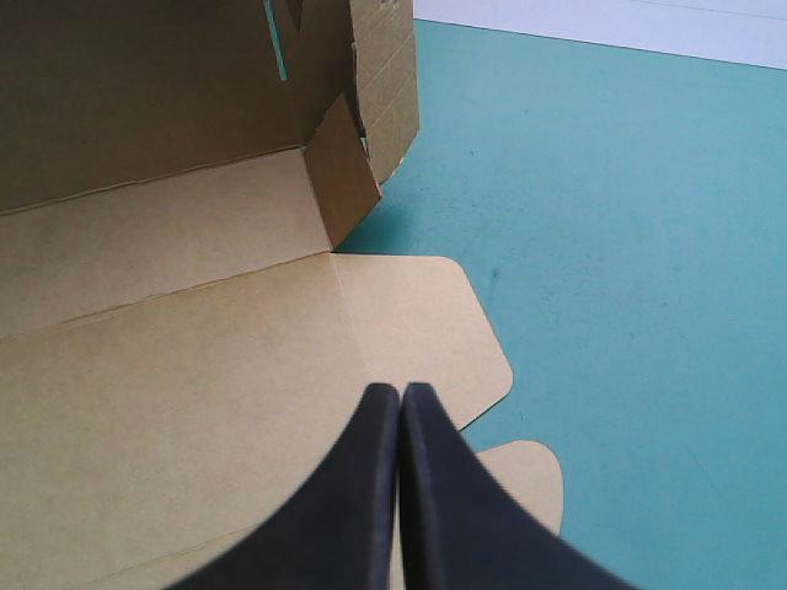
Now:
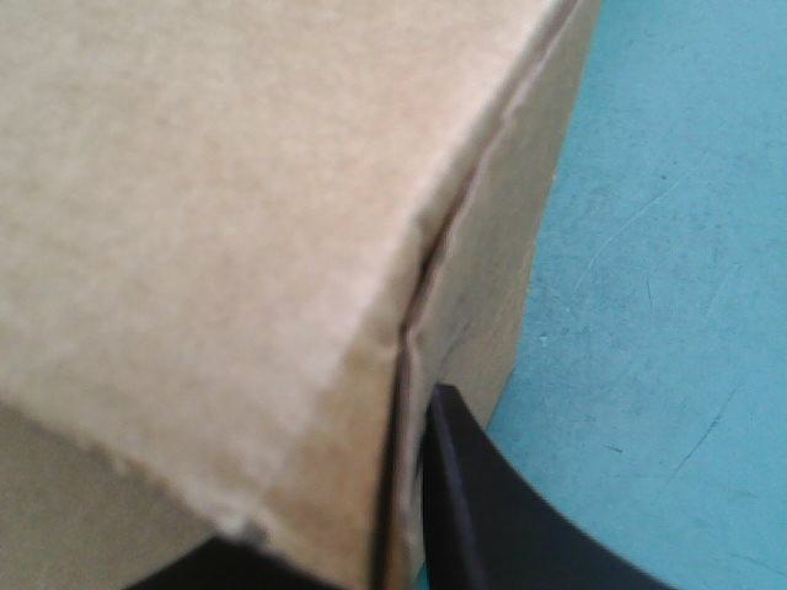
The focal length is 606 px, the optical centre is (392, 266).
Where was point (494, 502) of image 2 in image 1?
on the gripper
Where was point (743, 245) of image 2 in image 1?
[417, 231]
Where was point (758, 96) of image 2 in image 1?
[413, 168]
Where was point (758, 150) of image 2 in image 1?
[417, 190]
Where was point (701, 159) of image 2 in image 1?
[392, 198]
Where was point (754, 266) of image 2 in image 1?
[423, 238]
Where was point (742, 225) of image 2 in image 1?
[415, 223]
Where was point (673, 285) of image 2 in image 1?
[389, 253]
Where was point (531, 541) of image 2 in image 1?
on the gripper
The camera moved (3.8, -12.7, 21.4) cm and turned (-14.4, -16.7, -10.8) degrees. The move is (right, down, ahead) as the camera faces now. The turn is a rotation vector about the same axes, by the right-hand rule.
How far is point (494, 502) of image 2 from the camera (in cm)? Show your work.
Match in image 1: it moves with the camera, so can't triangulate
Estimated depth ≈ 7.8 cm
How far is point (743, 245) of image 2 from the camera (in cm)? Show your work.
Match in image 1: (417, 231)
Lens distortion: small
With the camera's turn undone = (417, 231) rotated by (14.4, 16.7, 10.8) degrees = (630, 89)
Disparity in y = 89 - 245 = -156 px
Pixels from centre = 89 - 266 = -177 px
Depth = (focal length × move down - pixels from centre × move ahead) / disparity = (606 × (-12.7) - (-177) × 21.4) / (-156) = (-7696.2 - (-3787.8)) / (-156) = -3908.4 / (-156) = 25.1 cm
